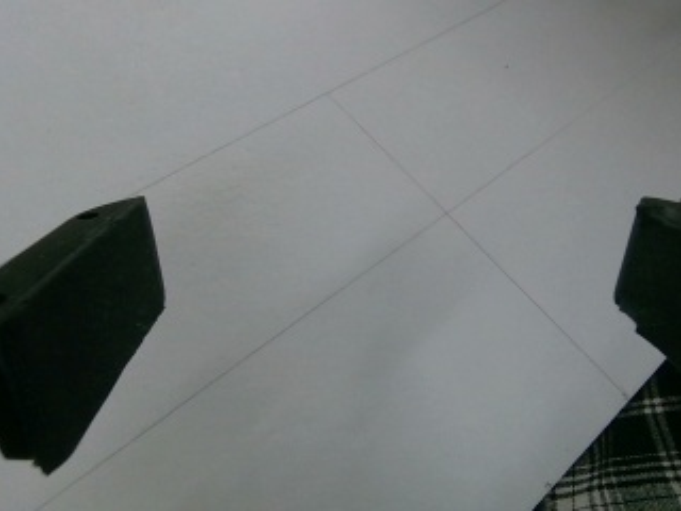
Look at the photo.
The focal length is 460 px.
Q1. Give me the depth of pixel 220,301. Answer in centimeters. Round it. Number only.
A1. 19

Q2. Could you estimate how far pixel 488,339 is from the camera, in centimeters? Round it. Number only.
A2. 19

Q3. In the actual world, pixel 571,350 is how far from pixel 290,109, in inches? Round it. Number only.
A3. 7

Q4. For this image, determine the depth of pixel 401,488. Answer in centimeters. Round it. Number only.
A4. 16

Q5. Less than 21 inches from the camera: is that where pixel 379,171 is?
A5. Yes.

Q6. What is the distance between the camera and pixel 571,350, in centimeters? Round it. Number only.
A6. 19

